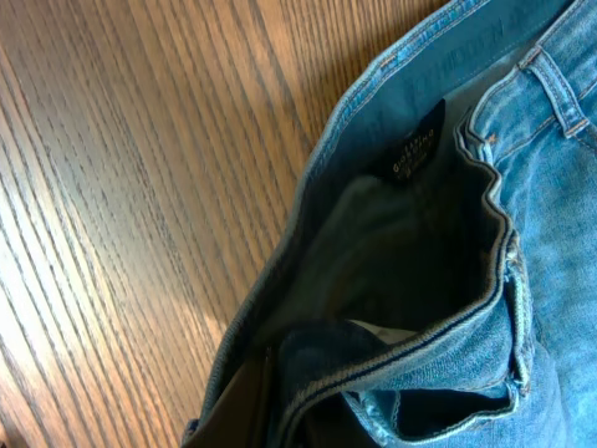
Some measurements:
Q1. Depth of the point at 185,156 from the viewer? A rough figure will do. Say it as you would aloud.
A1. Nineteen centimetres.

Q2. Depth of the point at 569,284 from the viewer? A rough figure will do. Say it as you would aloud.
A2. Twenty-five centimetres.

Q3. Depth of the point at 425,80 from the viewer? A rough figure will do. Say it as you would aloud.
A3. Twenty centimetres.

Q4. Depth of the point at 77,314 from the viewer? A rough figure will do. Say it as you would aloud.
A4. Twenty centimetres.

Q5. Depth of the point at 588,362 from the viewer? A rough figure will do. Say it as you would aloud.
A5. Twenty-eight centimetres.

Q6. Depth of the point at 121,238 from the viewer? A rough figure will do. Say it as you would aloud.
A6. Twenty centimetres.

